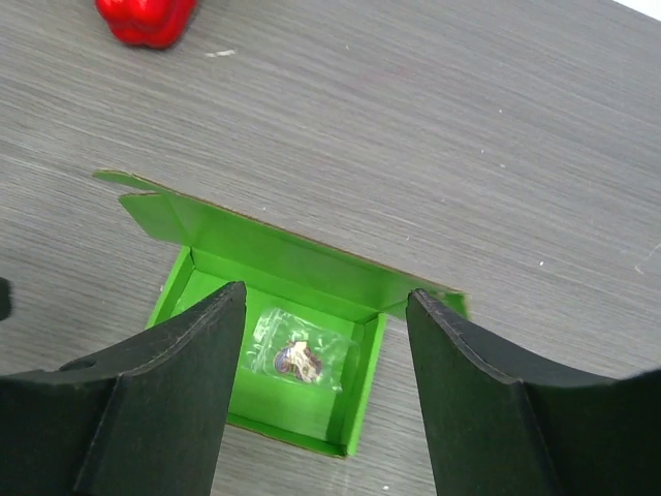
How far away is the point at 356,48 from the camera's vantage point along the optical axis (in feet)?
1.20

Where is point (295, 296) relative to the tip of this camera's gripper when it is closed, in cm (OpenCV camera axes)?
(-1.9, 1.2, 9.8)

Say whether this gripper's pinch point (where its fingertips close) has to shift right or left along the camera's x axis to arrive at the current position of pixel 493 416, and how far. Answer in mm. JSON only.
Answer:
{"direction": "right", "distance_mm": 31}

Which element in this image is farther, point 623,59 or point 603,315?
point 623,59

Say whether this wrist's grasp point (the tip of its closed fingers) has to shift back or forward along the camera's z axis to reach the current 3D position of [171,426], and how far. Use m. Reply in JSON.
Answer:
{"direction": "back", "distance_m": 0.066}

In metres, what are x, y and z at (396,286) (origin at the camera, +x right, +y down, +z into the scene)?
(0.028, 0.017, 0.179)

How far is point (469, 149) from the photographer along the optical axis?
34.9cm

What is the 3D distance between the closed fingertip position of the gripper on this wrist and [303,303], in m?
0.11

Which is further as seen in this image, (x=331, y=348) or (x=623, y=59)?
(x=623, y=59)

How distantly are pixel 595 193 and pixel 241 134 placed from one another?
0.32 meters

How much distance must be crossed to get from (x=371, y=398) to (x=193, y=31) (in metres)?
0.32

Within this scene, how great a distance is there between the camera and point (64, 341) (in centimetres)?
22.2

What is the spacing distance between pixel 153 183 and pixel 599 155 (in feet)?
1.33

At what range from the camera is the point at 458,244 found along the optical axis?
307 millimetres

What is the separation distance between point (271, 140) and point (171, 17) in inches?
4.52

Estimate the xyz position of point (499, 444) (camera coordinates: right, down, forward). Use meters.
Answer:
(0.029, 0.034, 0.069)

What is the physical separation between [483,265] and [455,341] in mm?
228

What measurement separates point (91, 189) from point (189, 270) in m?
0.09

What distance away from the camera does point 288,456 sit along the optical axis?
0.23 meters

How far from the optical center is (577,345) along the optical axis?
296 mm

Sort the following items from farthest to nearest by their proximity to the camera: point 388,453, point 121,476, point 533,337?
point 533,337 → point 388,453 → point 121,476

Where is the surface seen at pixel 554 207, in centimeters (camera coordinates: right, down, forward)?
(19.0, -3.5, 34.4)

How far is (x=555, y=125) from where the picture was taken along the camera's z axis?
386mm

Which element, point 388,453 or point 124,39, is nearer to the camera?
point 388,453

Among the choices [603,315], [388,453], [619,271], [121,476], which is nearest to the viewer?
[121,476]

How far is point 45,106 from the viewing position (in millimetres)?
275

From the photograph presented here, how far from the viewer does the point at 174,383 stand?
0.276 feet
